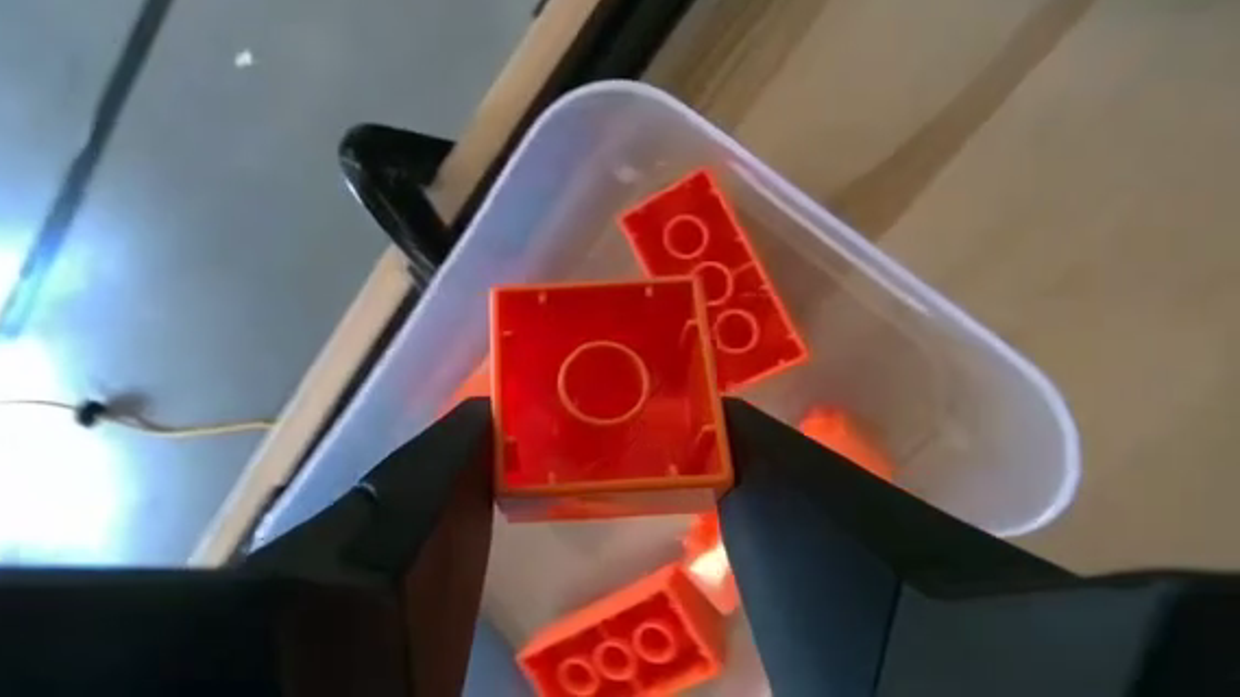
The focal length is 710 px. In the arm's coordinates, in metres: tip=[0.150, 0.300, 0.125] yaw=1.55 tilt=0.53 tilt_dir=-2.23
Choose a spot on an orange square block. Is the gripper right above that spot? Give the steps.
Orange square block: pixel (606, 393)
Where the gripper would land: (612, 434)
Gap right in the image: about 0.003 m
Gap up in the image: about 0.008 m
Image right, in the arm's axes = (cos(yaw), sin(yaw)) = (cos(1.55), sin(1.55)) = (0.021, 1.000)
Image up, in the arm's axes = (-sin(yaw), cos(yaw)) = (-1.000, 0.021)
Move = gap right * image right + gap up * image up = 0.003 * (0.021, 1.000) + 0.008 * (-1.000, 0.021) = (-0.008, 0.003) m
Target = tip + move = (0.150, 0.300) + (-0.008, 0.003) = (0.142, 0.303) m
Length of the move = sqrt((-0.008)^2 + 0.003^2) = 0.009 m
Lined up (within 0.02 m)? 0.009 < 0.02, so yes
